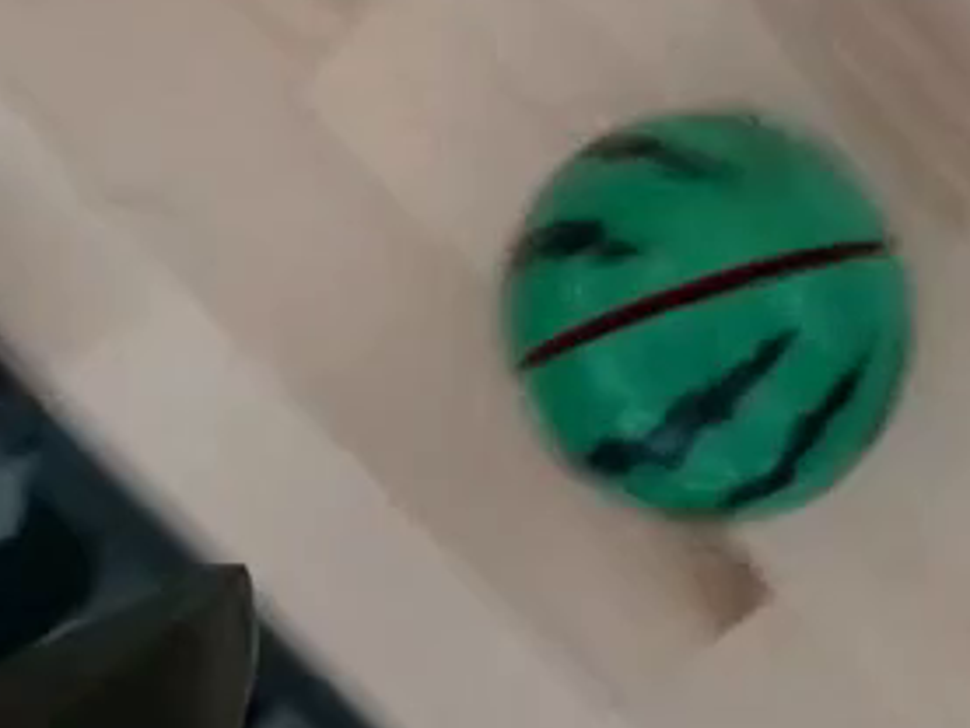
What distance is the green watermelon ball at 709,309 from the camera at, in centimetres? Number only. 14.3
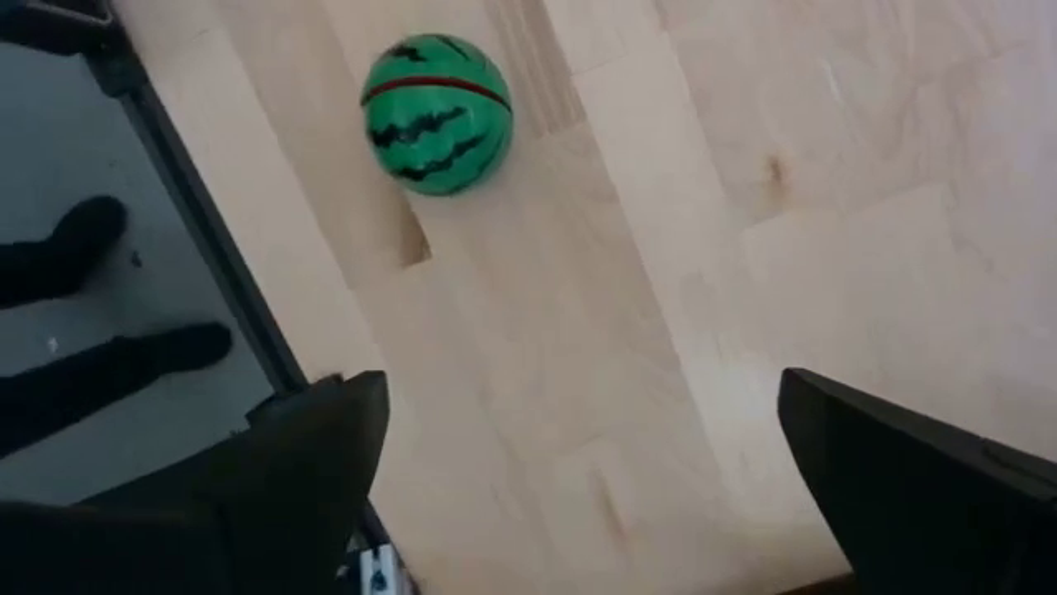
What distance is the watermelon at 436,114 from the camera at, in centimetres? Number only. 19.3
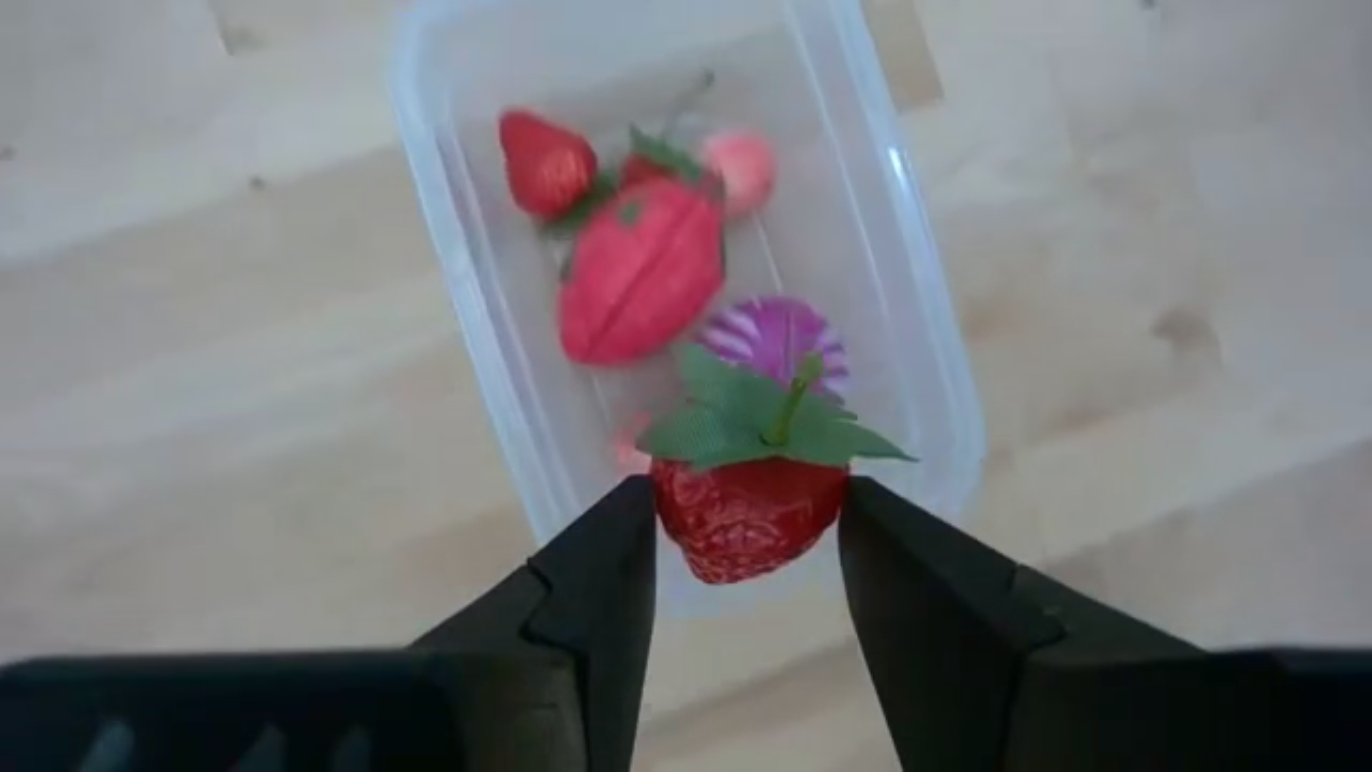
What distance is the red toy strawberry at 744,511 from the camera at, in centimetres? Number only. 10.0
